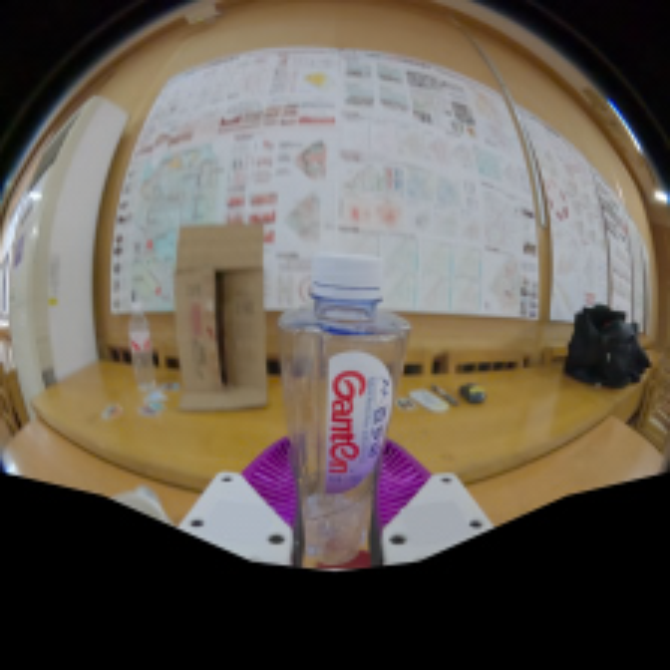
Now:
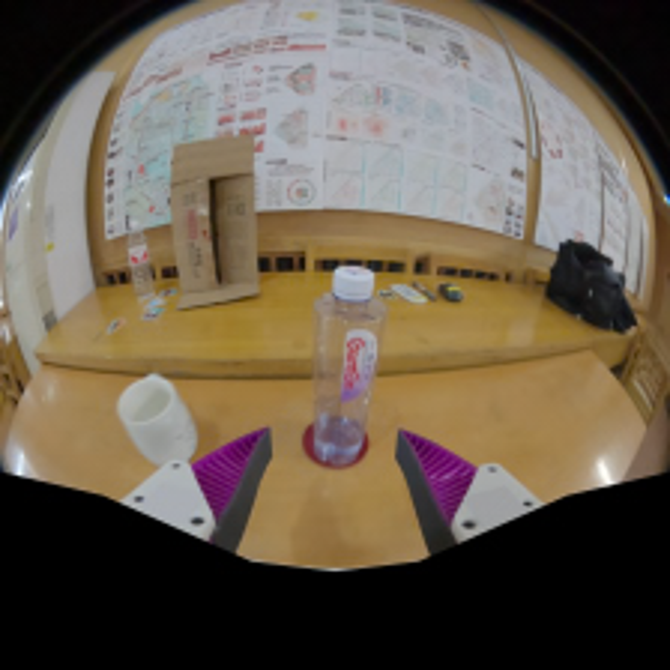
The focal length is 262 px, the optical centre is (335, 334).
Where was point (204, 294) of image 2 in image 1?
[208, 396]
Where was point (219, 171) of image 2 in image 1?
[226, 263]
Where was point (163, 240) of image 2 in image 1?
[168, 328]
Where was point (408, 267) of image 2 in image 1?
[425, 369]
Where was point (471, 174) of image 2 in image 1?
[485, 259]
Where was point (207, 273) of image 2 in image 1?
[212, 375]
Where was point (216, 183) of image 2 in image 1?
[223, 276]
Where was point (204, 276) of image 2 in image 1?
[208, 378]
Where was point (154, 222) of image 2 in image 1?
[159, 306]
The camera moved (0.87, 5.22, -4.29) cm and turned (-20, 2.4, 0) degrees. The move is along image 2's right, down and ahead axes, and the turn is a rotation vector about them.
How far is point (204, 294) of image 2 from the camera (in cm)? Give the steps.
Same point in image 1: (208, 396)
Lens distortion: too large to triangulate
Depth ≈ 59.8 cm
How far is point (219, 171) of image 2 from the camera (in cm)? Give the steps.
Same point in image 1: (226, 263)
Lens distortion: too large to triangulate
Depth ≈ 48.8 cm
